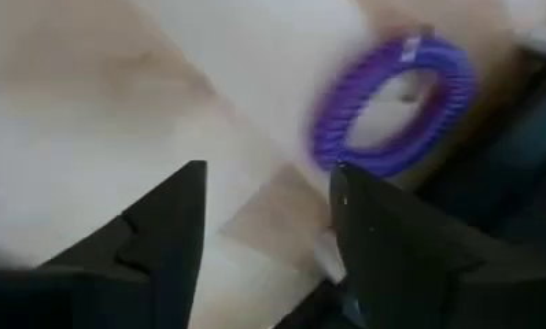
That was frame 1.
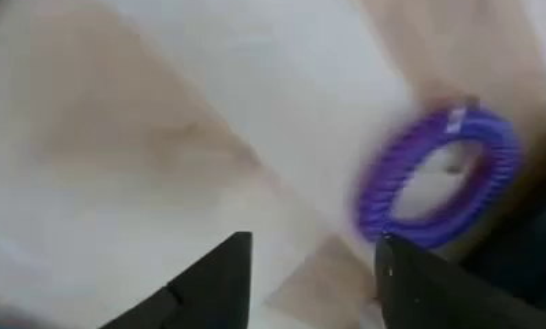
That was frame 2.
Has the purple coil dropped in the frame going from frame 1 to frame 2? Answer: yes
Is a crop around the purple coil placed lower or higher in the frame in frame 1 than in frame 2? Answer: higher
